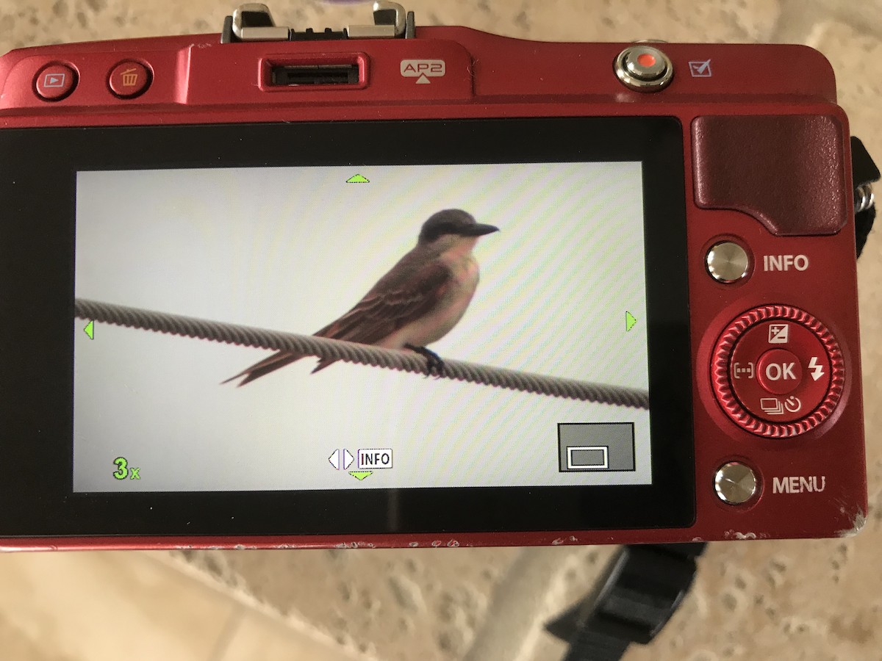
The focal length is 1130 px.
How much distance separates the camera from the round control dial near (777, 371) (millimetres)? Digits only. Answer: 128
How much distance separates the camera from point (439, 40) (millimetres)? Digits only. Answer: 132
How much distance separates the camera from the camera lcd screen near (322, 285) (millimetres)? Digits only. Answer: 131
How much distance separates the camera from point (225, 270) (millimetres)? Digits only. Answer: 131
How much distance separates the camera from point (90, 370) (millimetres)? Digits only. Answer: 131
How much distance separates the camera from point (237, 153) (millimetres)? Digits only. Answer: 131
